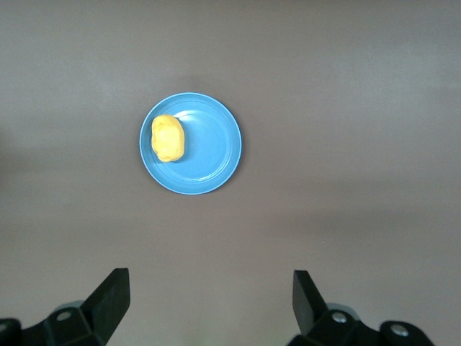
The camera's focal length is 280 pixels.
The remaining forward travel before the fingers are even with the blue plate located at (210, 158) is 16.0 inches.
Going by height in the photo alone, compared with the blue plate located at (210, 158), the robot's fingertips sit lower.
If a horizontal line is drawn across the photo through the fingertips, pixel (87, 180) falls above it.
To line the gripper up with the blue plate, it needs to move 1.1 inches to the left.
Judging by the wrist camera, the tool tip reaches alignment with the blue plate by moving up.
